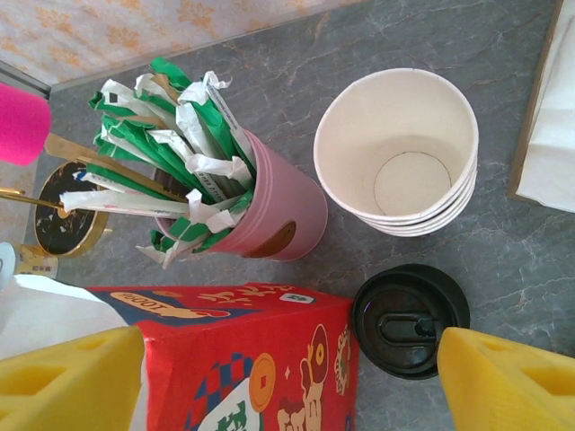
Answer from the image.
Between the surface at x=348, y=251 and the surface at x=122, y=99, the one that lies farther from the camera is the surface at x=348, y=251.
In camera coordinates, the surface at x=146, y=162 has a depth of 25.2 centimeters.
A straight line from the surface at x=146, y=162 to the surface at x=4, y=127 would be 22.1 centimeters long.
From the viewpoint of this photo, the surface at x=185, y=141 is 23.8 centimeters away.
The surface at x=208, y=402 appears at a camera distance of 13.4 centimeters.
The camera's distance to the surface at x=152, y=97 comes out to 23.8 centimeters.
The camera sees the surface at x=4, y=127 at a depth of 35.4 centimeters.
